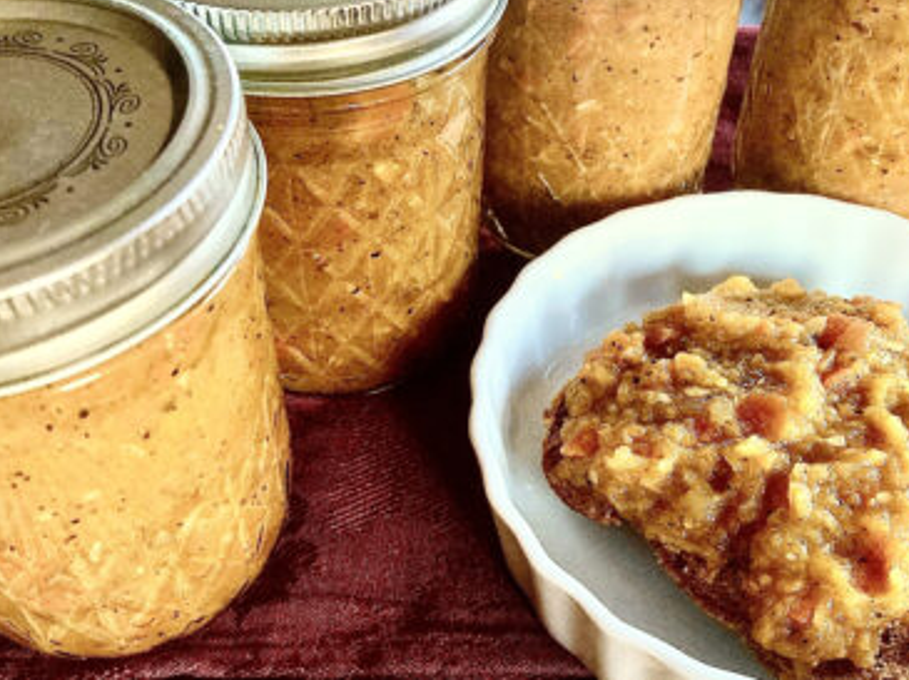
The jar rim @ (362, 61) has a depth from the camera of 0.360 m.
